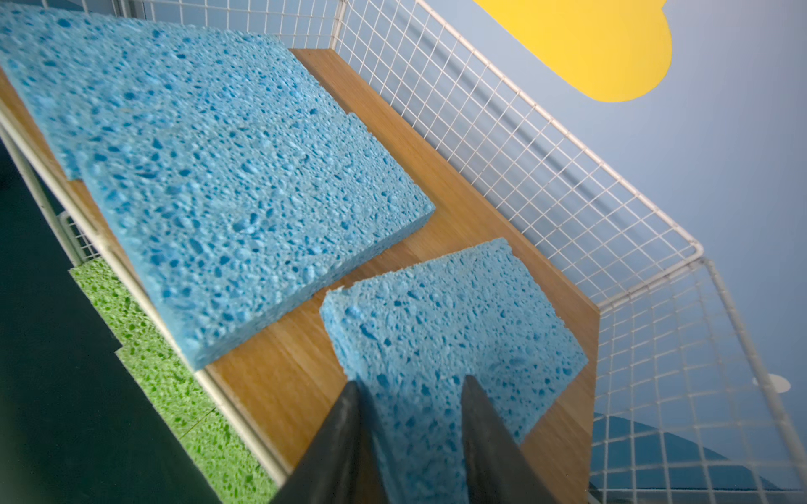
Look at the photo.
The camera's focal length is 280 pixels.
<question>If someone said the green sponge at (236, 476) is farther from the camera than the blue sponge at (250, 193), would they be wrong or right?</question>
<answer>right</answer>
<question>Compared with the left side of the image, does the right side show more or less of the green sponge at (236, 476)?</question>
<answer>less</answer>
<question>If each object's y is its pixel distance from the top edge of the image, which is nearer zero, the green sponge at (236, 476) or the blue sponge at (250, 193)?</question>
<answer>the blue sponge</answer>
